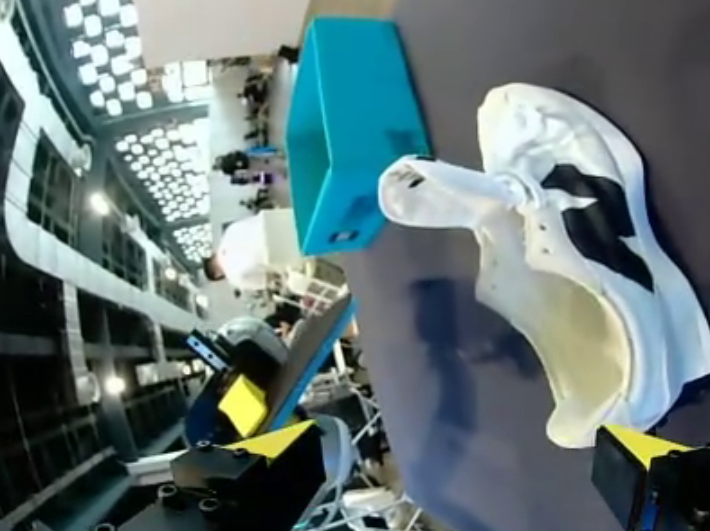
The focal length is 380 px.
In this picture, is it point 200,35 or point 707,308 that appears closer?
point 707,308

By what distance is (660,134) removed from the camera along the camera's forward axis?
184 millimetres

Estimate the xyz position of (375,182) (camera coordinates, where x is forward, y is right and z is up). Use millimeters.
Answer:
(507, 25, 112)

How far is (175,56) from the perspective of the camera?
5170mm

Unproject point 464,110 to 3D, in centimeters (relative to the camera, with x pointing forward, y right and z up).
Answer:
(40.9, 11.9, 18.5)

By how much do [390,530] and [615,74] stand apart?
3.758m

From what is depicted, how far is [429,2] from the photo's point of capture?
0.442m

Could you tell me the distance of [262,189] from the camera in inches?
291.15

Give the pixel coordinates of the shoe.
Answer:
(579, 283)

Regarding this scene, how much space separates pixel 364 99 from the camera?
1.601 feet

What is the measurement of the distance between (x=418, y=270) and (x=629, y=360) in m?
0.437

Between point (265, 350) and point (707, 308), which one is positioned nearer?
point (707, 308)

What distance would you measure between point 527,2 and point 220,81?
7522 millimetres

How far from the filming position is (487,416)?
0.454m

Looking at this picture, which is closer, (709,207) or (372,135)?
(709,207)

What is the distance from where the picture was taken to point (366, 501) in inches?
144.34

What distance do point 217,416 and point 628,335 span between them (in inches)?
11.94

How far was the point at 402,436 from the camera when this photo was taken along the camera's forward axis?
2.718 feet
